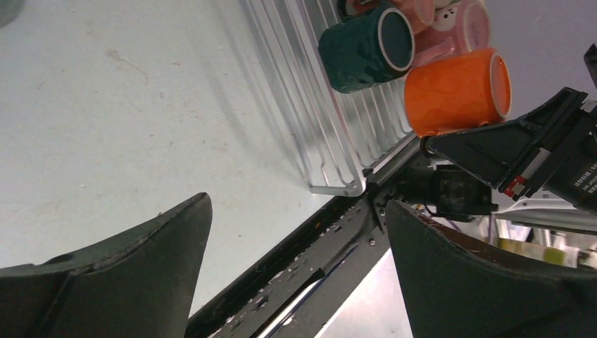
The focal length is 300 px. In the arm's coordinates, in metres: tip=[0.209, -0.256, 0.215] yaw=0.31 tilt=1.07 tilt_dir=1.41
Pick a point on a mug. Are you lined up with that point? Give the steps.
Mug: pixel (457, 95)
Going straight down, the gripper lands at: (171, 190)
Gap right in the picture: about 0.230 m
Gap up in the picture: about 0.096 m
Picture right, in the arm's axes = (cos(yaw), sin(yaw)) = (cos(0.31), sin(0.31)) = (0.952, 0.305)
Picture up, in the arm's axes = (-sin(yaw), cos(yaw)) = (-0.305, 0.952)
Move = gap right * picture right + gap up * picture up = 0.230 * (0.952, 0.305) + 0.096 * (-0.305, 0.952) = (0.190, 0.162) m
Goal = tip + move = (0.209, -0.256) + (0.190, 0.162) = (0.399, -0.094) m
Length of the move = sqrt(0.190^2 + 0.162^2) = 0.250 m
Lined up (within 0.02 m)? 0.250 >= 0.02, so no
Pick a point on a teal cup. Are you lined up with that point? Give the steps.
Teal cup: pixel (365, 48)
Going straight down, the gripper lands at: (171, 190)
Gap right in the picture: about 0.165 m
Gap up in the picture: about 0.150 m
Picture right, in the arm's axes = (cos(yaw), sin(yaw)) = (cos(0.31), sin(0.31)) = (0.952, 0.305)
Picture up, in the arm's axes = (-sin(yaw), cos(yaw)) = (-0.305, 0.952)
Move = gap right * picture right + gap up * picture up = 0.165 * (0.952, 0.305) + 0.150 * (-0.305, 0.952) = (0.111, 0.193) m
Goal = tip + move = (0.209, -0.256) + (0.111, 0.193) = (0.320, -0.063) m
Length of the move = sqrt(0.111^2 + 0.193^2) = 0.223 m
Lined up (within 0.02 m)? 0.223 >= 0.02, so no
